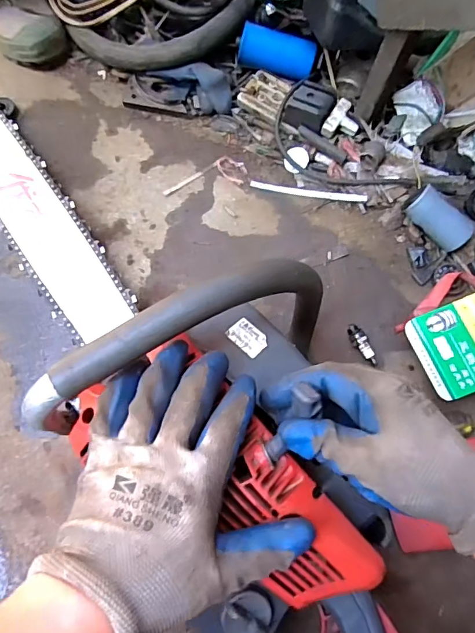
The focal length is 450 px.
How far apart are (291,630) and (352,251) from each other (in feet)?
1.318

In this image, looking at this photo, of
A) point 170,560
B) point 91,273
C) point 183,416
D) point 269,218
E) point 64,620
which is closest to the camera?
point 64,620

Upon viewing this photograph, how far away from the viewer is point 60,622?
0.673 ft

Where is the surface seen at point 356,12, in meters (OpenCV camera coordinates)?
(0.122, -0.312, 0.462)

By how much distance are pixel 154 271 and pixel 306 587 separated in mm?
357

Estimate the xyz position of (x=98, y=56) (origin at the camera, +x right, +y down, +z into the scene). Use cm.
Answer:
(-17.6, -33.0, 57.1)

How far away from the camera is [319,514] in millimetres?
304

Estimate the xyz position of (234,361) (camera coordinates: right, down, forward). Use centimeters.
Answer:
(-0.2, 3.6, 35.5)

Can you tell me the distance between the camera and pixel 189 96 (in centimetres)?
57.4

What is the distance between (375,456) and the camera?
26.2 cm

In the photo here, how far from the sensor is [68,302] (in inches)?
19.06

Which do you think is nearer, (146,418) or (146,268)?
(146,418)

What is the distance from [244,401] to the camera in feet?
0.959

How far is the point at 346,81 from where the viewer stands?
55.2cm

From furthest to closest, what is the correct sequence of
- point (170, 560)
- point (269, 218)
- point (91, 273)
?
point (269, 218), point (91, 273), point (170, 560)

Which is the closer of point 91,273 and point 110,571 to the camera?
point 110,571

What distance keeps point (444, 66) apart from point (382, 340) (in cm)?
31.2

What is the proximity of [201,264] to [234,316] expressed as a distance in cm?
17.4

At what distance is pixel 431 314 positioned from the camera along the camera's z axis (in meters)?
0.467

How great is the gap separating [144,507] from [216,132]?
0.476 meters

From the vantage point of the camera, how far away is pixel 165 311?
27.9 centimetres

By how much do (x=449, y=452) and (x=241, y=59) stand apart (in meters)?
0.509

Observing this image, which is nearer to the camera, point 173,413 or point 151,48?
point 173,413
